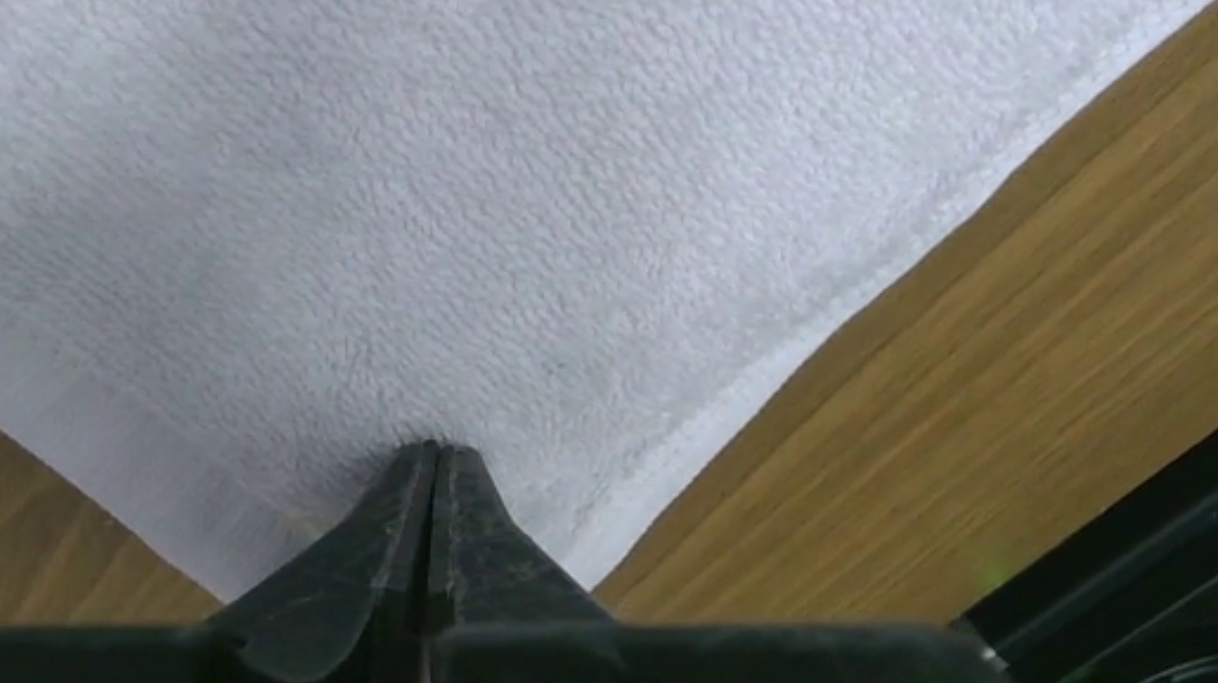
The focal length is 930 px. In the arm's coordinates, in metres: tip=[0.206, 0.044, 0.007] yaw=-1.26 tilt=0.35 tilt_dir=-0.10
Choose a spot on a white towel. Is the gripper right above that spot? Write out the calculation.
White towel: pixel (258, 133)
Where the gripper would land: (436, 457)
Gap right in the picture: about -0.021 m
Gap up in the picture: about 0.057 m
Picture right, in the arm's axes = (cos(yaw), sin(yaw)) = (cos(-1.26), sin(-1.26)) = (0.306, -0.952)
Picture up, in the arm's axes = (-sin(yaw), cos(yaw)) = (0.952, 0.306)
Move = gap right * picture right + gap up * picture up = -0.021 * (0.306, -0.952) + 0.057 * (0.952, 0.306) = (0.048, 0.037) m
Target = tip + move = (0.206, 0.044) + (0.048, 0.037) = (0.254, 0.081) m
Length of the move = sqrt(0.048^2 + 0.037^2) = 0.061 m
Lined up (within 0.02 m)? 0.061 >= 0.02, so no
